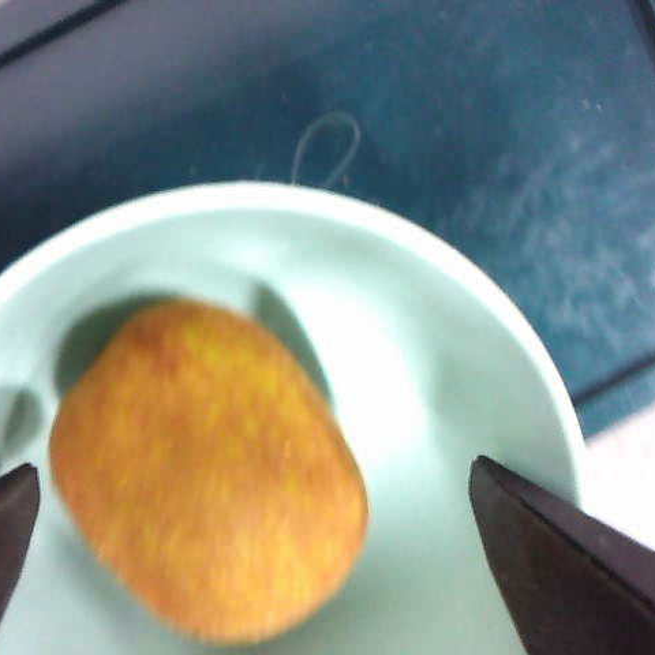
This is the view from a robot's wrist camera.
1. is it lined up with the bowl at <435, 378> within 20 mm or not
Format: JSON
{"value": false}
